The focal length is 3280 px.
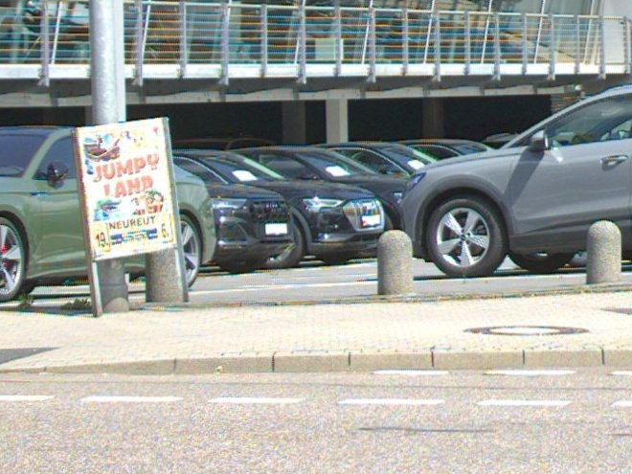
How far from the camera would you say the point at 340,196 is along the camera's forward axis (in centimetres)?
4182

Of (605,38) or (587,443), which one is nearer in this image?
(587,443)

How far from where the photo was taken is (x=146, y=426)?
16.2 m

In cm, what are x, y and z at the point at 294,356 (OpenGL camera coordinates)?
(-13, -70, -1944)

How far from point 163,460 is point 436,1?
130 feet

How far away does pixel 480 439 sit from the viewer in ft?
50.1

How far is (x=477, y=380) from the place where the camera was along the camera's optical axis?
18.6m

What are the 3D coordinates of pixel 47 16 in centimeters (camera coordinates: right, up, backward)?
(-351, 286, -4313)

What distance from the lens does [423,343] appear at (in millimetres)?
19879

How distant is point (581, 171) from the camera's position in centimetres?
2839

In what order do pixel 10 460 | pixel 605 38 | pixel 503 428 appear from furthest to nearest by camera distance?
pixel 605 38, pixel 503 428, pixel 10 460

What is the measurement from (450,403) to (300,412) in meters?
0.80

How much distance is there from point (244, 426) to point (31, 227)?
9.25 metres

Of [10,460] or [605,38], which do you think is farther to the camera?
[605,38]

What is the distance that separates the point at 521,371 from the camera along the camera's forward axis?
19056 mm

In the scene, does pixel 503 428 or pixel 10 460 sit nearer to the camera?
pixel 10 460

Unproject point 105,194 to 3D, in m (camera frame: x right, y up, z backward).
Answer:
(-1.40, 0.28, -22.04)

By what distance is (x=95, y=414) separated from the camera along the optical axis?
664 inches

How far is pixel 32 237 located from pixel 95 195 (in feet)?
3.24

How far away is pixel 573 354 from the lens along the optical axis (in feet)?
63.3

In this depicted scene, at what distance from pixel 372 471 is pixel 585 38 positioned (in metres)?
45.7

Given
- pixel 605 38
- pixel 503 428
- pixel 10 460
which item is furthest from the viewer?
pixel 605 38

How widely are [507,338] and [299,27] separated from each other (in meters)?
28.9
